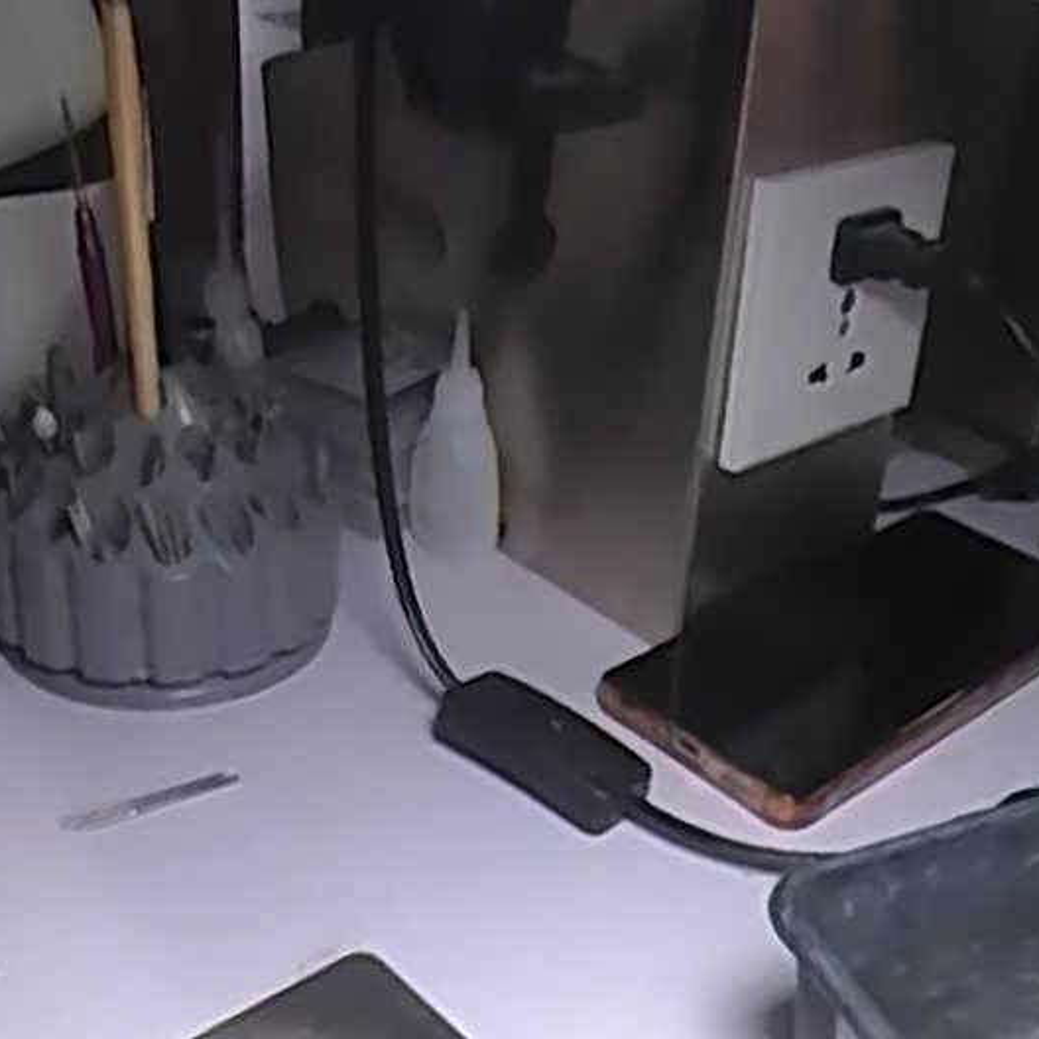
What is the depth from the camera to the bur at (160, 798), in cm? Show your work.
Opposite edges: (62, 828), (240, 777)
Actual size across the view ≈ 4.8 cm
Size in the image = √((240 − 62)² + (828 − 777)²) = 185 px
Focal length ≈ 1540 px
Depth = focal length × actual size ÷ size in the image = 1540 × 4.8 ÷ 185 = 40.0 cm
